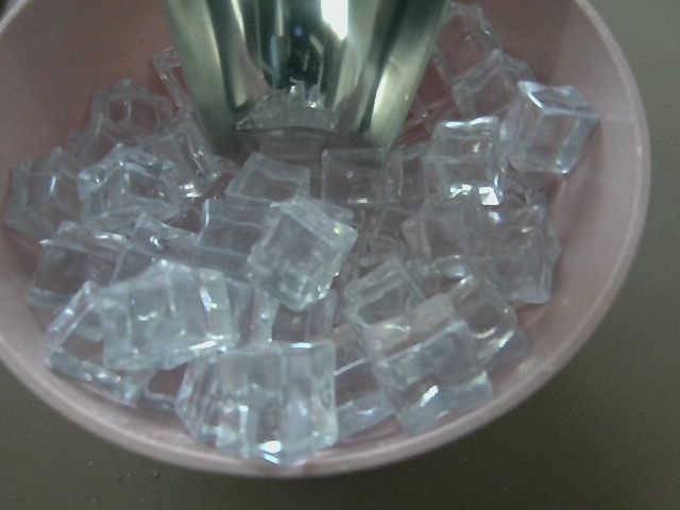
[INFO] the spot at (663, 188) camera distance: 24 centimetres
[INFO] the spot at (240, 100) camera depth: 18 centimetres
[INFO] lens-to-spot at (584, 422) distance: 20 centimetres
